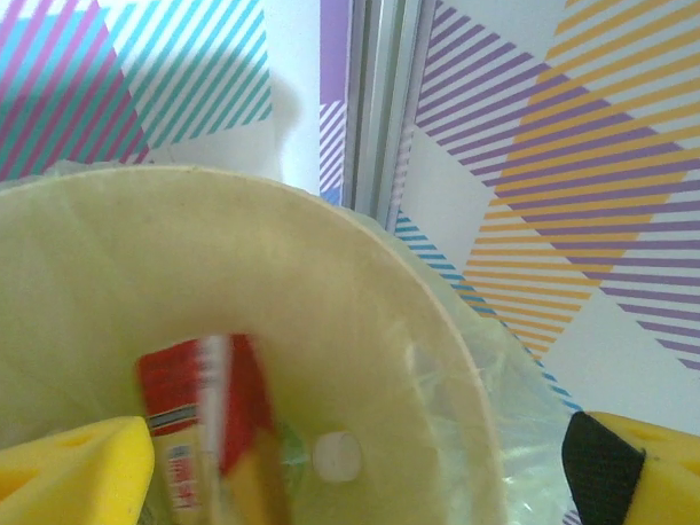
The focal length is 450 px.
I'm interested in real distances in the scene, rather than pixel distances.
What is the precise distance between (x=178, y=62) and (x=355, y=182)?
0.17 m

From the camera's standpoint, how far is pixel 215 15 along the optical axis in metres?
0.26

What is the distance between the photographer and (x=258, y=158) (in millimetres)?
346

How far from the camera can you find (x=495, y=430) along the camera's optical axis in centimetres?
15.3

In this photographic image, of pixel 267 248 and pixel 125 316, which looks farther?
pixel 125 316

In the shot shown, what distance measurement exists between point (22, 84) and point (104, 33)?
50 millimetres

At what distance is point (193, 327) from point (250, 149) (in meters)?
0.14

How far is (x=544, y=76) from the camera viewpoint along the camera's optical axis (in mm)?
234

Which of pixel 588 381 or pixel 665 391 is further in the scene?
pixel 588 381

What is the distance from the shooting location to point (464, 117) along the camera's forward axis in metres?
0.29

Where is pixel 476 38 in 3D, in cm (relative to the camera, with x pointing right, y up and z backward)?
(7.4, 13.1, -26.3)

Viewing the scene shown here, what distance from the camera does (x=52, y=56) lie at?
234mm

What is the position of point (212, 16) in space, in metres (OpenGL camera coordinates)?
(-0.080, 0.142, -0.261)

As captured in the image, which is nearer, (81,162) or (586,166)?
(586,166)

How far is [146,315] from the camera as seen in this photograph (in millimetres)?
262

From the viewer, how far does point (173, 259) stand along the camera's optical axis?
0.24 metres

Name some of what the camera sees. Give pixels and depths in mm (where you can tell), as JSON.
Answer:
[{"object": "bin", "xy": [368, 336], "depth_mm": 222}, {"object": "red-label bottle", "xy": [206, 409]}]
